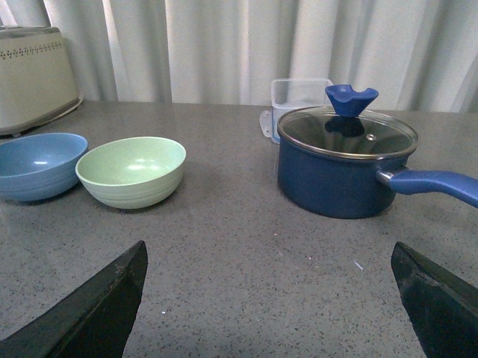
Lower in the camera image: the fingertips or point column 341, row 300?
Point column 341, row 300.
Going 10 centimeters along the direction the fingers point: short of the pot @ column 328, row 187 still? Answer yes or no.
Yes.
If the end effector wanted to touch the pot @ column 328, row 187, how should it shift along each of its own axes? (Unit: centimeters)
9.6 to the right; 10.9 down; 22.2 forward
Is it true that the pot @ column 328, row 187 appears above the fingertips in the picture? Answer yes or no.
Yes.
